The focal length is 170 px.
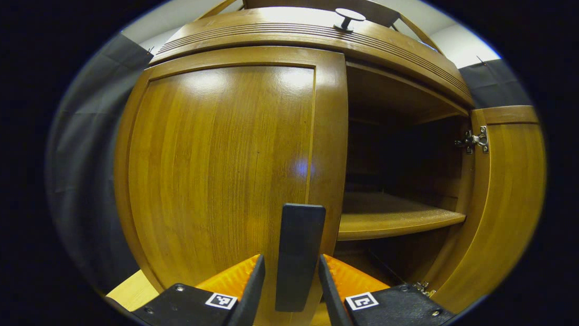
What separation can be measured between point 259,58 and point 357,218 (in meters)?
0.254

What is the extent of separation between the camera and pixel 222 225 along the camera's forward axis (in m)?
0.144

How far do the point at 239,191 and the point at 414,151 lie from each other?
1.393ft

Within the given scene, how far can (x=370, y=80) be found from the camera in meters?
0.190

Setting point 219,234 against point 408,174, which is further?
point 408,174

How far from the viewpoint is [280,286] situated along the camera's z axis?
0.382 ft

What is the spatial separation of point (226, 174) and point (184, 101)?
0.338ft

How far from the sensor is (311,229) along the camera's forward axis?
4.63 inches

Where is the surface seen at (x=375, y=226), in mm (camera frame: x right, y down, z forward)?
(105, 86, 172)

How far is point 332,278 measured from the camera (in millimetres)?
84

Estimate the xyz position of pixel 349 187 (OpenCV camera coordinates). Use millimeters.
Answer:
(190, 87, 504)

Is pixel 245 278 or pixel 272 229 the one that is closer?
pixel 245 278

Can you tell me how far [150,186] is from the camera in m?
0.140

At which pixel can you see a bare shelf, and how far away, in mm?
(395, 219), 194 mm

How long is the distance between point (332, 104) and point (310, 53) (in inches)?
2.95

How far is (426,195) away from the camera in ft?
0.924

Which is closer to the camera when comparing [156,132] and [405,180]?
[156,132]

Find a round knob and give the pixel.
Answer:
(347, 19)

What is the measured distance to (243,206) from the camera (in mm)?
145
